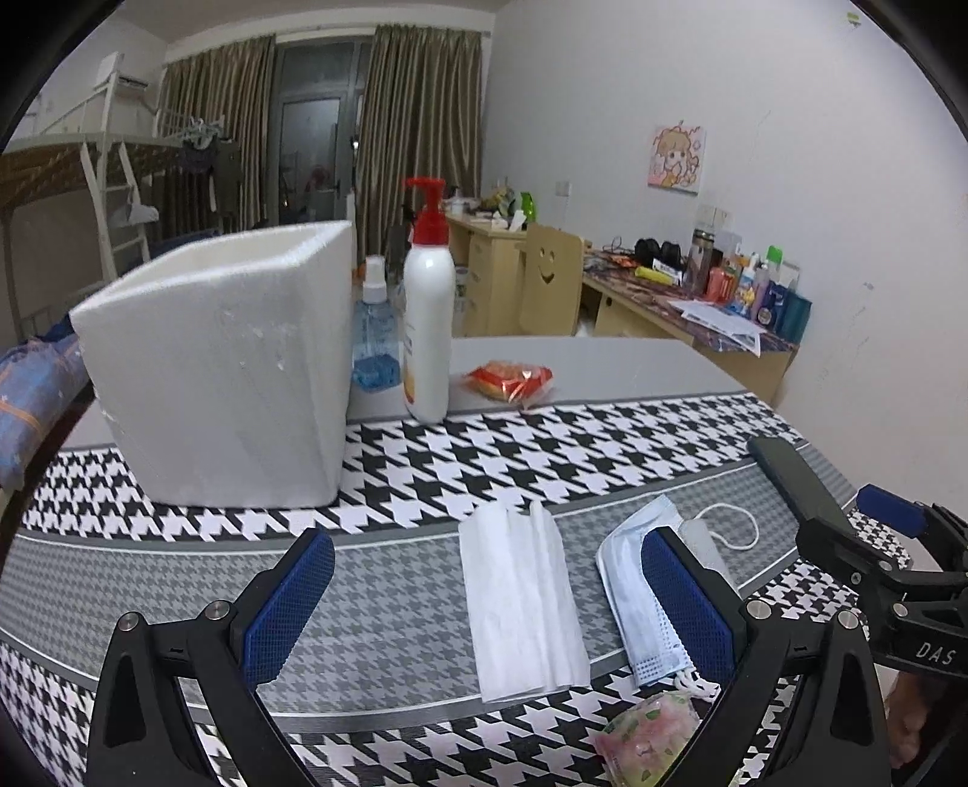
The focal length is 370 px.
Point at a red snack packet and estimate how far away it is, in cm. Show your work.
Position in the image: (512, 382)
Edge pixels: (465, 377), (548, 387)
Apparent size = √((548 − 465)² + (387 − 377)²) = 84 px
True size ≈ 8.1 cm
Depth = focal length × true size / apparent size = 370 × 8.1 / 84 = 35.7 cm
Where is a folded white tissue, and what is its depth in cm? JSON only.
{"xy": [521, 606], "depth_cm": 17.1}
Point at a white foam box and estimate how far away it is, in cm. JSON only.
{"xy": [224, 364], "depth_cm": 15.3}
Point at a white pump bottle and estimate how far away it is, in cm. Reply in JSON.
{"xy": [428, 315], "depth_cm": 26.3}
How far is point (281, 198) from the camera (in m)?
2.751
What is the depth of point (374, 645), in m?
0.160
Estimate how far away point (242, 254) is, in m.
0.248
